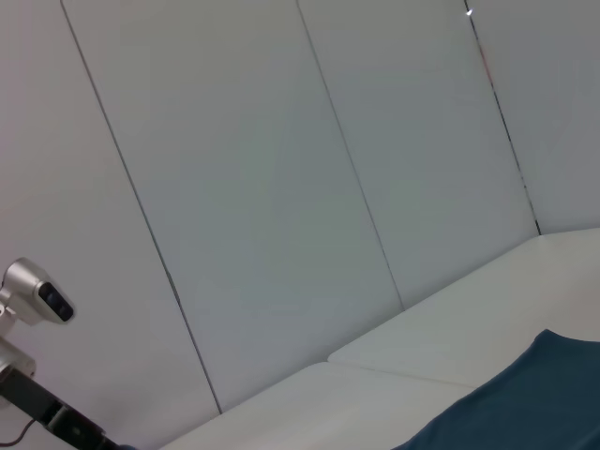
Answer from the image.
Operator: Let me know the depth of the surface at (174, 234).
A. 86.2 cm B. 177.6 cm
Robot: A
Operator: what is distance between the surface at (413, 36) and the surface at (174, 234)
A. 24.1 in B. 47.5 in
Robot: A
